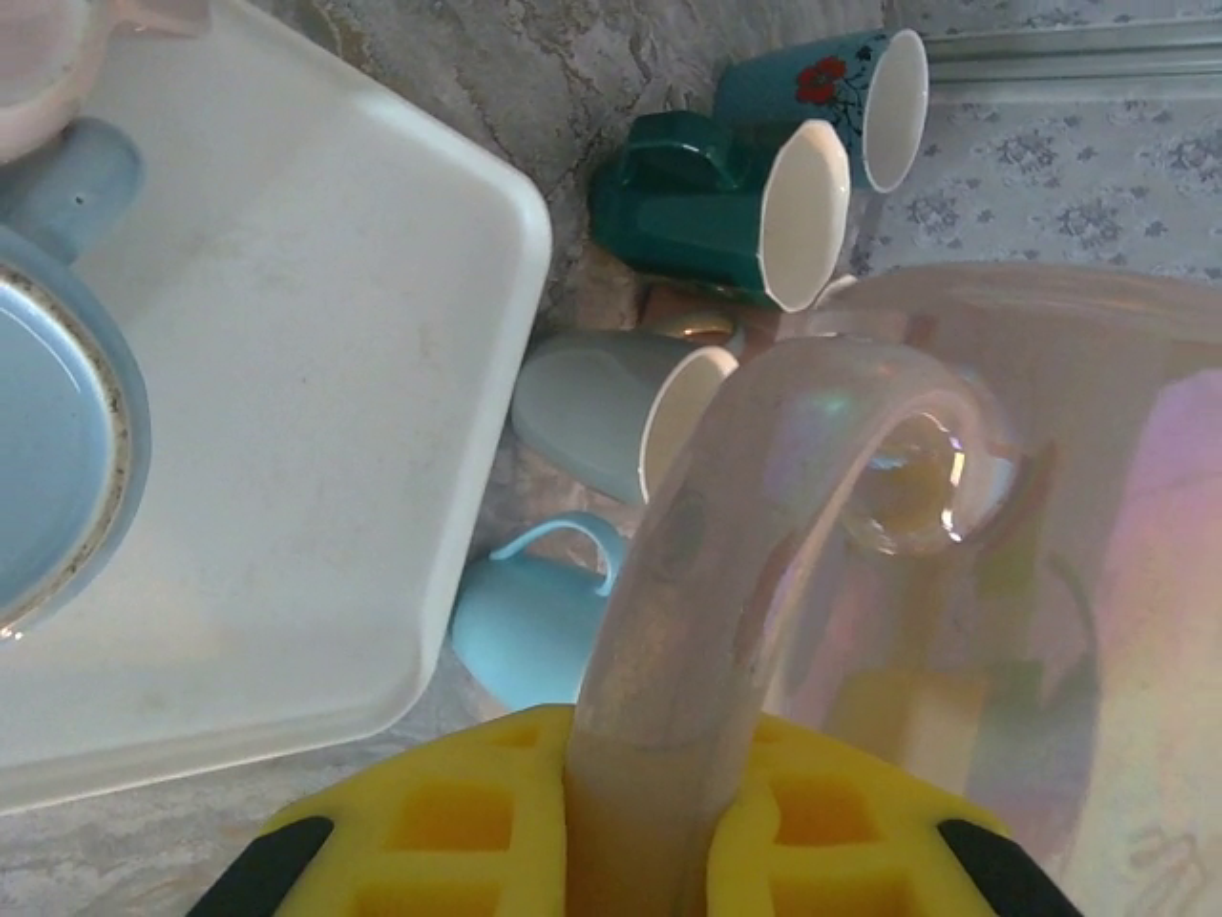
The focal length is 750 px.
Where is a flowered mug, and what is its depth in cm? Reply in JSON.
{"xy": [850, 86], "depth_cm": 37.9}
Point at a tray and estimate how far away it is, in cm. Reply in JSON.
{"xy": [287, 344], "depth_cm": 28.3}
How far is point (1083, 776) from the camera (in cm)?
12.8
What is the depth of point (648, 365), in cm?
31.8
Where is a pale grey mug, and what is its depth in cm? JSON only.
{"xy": [592, 411], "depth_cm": 32.8}
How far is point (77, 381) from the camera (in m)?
0.161
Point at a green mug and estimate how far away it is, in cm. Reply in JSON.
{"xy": [734, 201], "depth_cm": 31.8}
